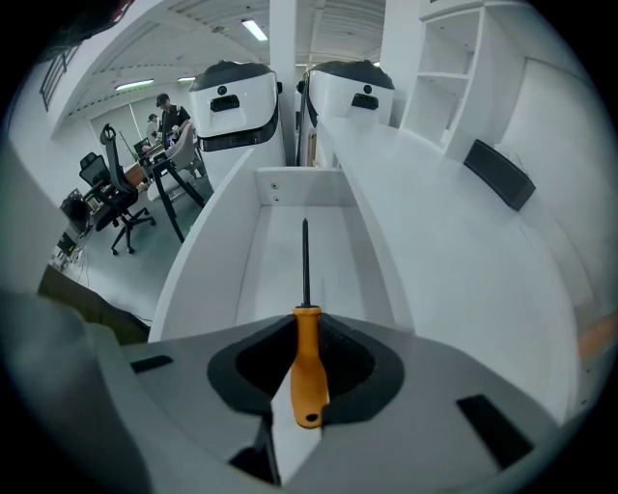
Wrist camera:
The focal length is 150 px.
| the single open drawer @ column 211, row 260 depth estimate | 12.9 centimeters |
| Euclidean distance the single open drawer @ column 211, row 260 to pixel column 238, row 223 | 8.1 centimeters |
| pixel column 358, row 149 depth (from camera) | 20.8 centimeters |
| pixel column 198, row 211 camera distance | 124.7 centimeters |
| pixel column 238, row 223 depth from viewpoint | 19.6 centimeters |
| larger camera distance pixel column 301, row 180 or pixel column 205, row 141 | pixel column 205, row 141 |
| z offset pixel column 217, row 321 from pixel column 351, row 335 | 5.7 centimeters |
